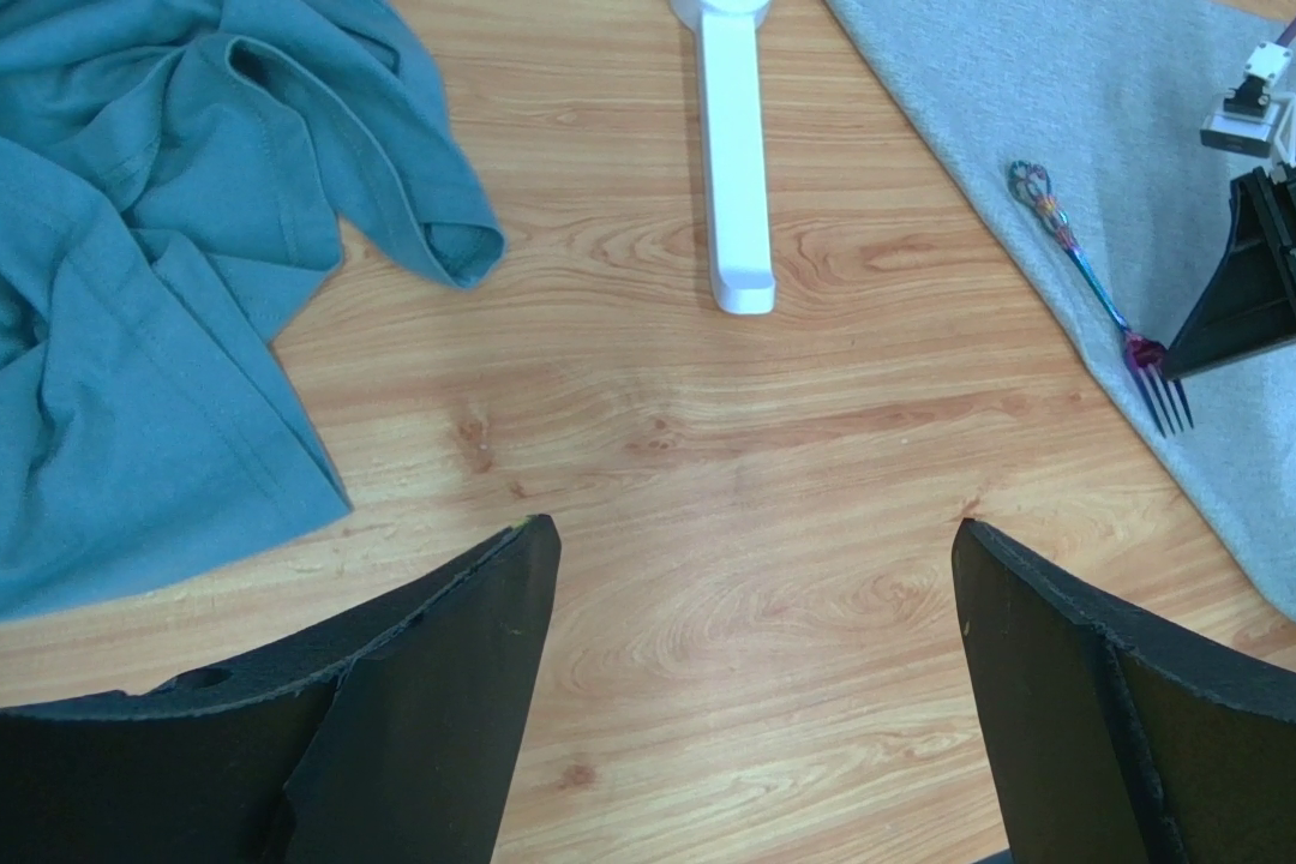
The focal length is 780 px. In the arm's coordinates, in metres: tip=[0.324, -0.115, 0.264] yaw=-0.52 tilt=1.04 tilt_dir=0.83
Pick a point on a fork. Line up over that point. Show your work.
Fork: at (1098, 295)
Where the gripper would land: (578, 536)
Error right in the image: about 0.332 m
Error up in the image: about 0.160 m
Image right, in the arm's axes = (cos(yaw), sin(yaw)) = (cos(-0.52), sin(-0.52)) = (0.868, -0.497)
Image up, in the arm's axes = (-sin(yaw), cos(yaw)) = (0.497, 0.868)
Move = error right * image right + error up * image up = 0.332 * (0.868, -0.497) + 0.160 * (0.497, 0.868) = (0.368, -0.026) m
Goal = tip + move = (0.324, -0.115) + (0.368, -0.026) = (0.692, -0.141) m
Length of the move = sqrt(0.368^2 + (-0.026)^2) = 0.369 m
Already lined up (within 0.02 m)? 0.369 >= 0.02, so no
